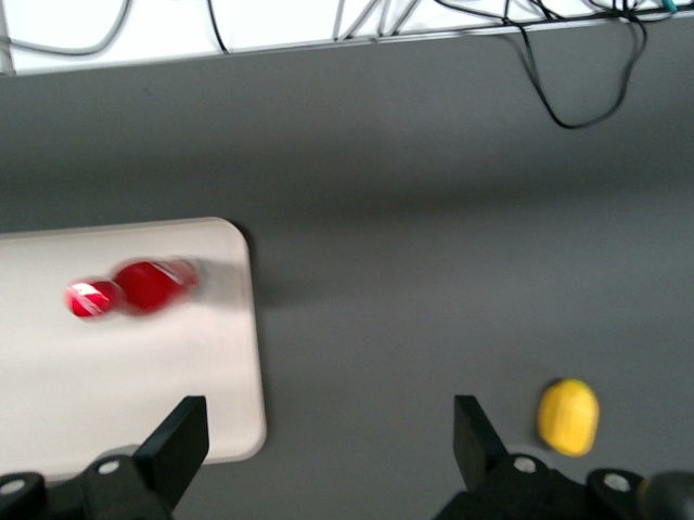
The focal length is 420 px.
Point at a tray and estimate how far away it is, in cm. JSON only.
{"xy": [119, 389], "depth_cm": 45.9}
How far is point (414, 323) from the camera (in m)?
0.478
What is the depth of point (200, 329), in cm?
46.3
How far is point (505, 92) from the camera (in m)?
0.479
